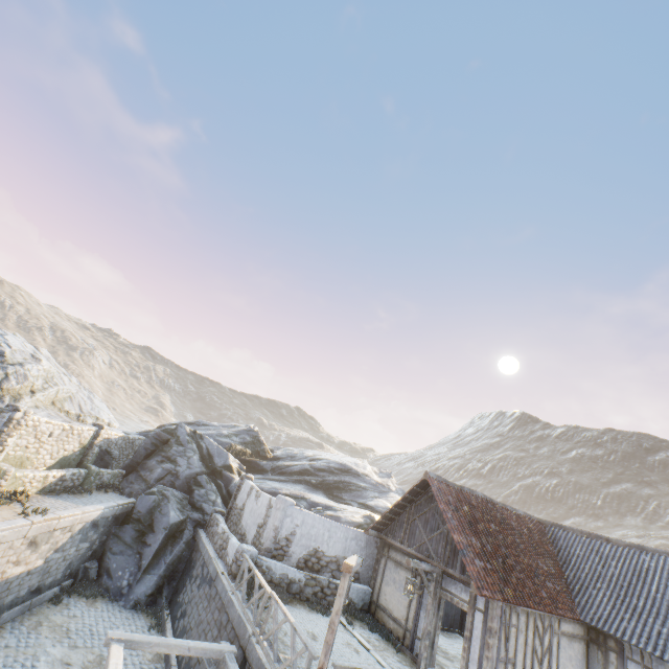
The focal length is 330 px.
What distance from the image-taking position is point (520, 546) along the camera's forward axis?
1331 centimetres

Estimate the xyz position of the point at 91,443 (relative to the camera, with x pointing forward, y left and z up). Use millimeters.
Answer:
(18500, 13441, -6041)

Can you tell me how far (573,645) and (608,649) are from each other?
1.18 meters

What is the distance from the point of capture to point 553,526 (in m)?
15.8

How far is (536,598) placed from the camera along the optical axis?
11203 mm

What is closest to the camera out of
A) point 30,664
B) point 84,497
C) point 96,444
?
point 30,664

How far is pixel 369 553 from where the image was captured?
49.7ft

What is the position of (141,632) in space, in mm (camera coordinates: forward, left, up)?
(13641, 7865, -12170)

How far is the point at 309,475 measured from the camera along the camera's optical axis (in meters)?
28.8

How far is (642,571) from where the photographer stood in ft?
40.6

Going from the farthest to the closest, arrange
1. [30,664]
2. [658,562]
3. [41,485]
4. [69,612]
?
[41,485]
[69,612]
[658,562]
[30,664]

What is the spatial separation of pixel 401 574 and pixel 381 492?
53.2 ft

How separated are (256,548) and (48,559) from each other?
7.89 metres

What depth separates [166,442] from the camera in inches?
899

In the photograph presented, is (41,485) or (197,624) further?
(41,485)

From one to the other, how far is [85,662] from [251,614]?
6034mm

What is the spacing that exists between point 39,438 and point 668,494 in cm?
11001

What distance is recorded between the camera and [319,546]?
47.6 ft

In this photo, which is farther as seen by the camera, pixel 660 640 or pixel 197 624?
pixel 197 624

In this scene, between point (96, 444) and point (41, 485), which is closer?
point (41, 485)

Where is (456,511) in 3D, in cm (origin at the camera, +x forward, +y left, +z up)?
(1255, -457, -665)

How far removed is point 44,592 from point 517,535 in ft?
63.5

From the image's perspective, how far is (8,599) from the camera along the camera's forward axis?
11.6m
